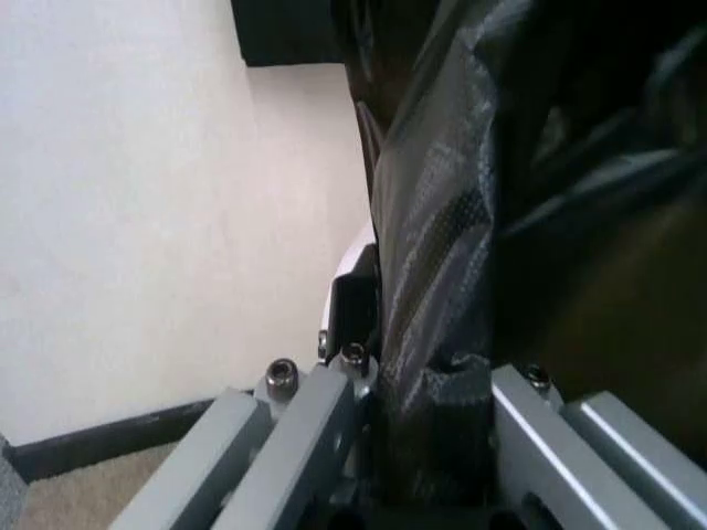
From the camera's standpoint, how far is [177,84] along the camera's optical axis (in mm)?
334

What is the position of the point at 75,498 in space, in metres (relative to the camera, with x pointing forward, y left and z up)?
(0.502, 0.391, -0.245)

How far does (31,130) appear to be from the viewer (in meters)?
0.326

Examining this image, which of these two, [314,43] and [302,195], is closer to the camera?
[314,43]

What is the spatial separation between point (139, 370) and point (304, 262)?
254 millimetres

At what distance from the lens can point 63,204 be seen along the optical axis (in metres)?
0.362

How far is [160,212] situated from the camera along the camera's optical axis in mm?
387

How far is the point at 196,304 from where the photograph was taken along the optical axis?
45.2cm

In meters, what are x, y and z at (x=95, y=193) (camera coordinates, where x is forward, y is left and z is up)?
(0.364, 0.263, 0.057)

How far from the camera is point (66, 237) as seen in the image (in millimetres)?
378

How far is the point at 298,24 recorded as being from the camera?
1.000 ft

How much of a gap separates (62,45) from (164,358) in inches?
11.60

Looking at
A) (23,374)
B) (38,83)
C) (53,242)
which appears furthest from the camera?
(23,374)

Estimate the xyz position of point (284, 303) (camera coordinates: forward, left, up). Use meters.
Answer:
(0.481, 0.090, -0.036)

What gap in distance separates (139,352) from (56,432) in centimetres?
16.8

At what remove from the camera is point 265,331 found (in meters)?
0.498

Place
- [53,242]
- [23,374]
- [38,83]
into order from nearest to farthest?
[38,83]
[53,242]
[23,374]

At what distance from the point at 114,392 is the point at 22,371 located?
0.332 feet

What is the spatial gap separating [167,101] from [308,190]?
0.155m

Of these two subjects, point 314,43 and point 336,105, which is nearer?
point 314,43

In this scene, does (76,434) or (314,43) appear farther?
(76,434)

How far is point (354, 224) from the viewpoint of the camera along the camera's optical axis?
44.7cm

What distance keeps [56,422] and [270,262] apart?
1.161 feet
